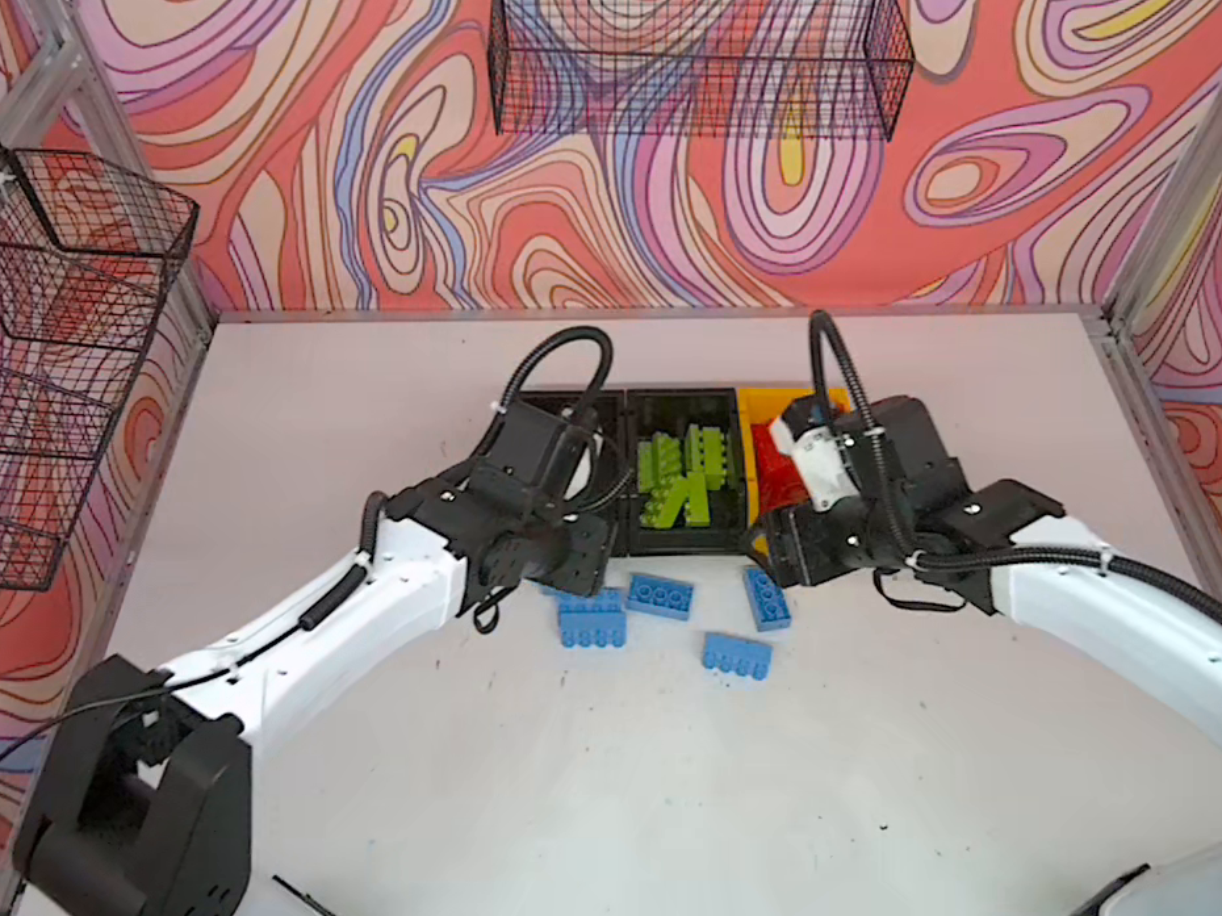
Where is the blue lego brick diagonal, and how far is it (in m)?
(727, 651), 0.920 m
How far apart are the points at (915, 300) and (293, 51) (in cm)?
81.7
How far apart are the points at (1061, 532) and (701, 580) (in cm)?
46.0
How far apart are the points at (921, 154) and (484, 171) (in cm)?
51.3
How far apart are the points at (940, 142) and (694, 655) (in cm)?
64.4
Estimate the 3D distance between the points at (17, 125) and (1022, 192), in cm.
106.7
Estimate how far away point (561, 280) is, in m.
1.25
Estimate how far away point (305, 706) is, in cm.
50.0
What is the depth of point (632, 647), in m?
0.94
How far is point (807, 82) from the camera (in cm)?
105.5
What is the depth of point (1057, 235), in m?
1.21
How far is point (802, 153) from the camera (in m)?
1.13
